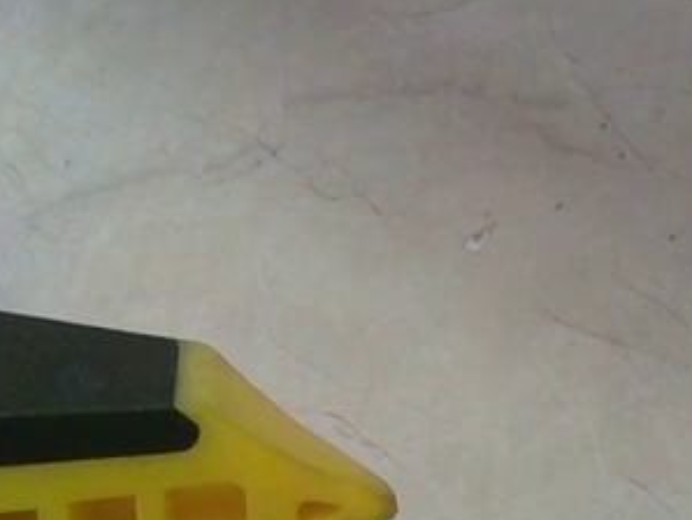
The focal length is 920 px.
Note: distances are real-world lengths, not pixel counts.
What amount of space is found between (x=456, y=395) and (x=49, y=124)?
22.4cm

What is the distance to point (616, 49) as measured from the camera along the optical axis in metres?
0.27

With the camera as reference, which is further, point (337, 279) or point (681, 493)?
point (337, 279)

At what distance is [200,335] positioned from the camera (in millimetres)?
326

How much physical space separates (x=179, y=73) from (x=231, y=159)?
0.05m

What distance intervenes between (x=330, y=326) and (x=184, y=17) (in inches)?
5.78

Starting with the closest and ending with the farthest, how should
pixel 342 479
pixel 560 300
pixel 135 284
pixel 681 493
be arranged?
pixel 342 479
pixel 681 493
pixel 560 300
pixel 135 284

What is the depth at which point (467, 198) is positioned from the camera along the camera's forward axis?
0.28 meters

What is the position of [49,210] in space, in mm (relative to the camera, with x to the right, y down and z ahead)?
(-118, -19, 387)

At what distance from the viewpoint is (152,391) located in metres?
0.11

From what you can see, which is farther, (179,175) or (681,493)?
(179,175)

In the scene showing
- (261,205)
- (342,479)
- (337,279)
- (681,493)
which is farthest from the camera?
(261,205)

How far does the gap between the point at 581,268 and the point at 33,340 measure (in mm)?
167

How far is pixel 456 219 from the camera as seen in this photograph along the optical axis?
0.28m

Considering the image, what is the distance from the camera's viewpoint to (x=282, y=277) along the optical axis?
1.027 feet

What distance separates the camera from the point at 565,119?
0.27m

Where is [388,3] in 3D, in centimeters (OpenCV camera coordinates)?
(1.5, -8.5, 31.8)

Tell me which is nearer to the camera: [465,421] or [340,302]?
[465,421]

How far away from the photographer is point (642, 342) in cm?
23.9

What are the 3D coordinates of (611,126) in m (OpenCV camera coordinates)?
(0.077, -0.038, 0.261)

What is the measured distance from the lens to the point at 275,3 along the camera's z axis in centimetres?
34.7
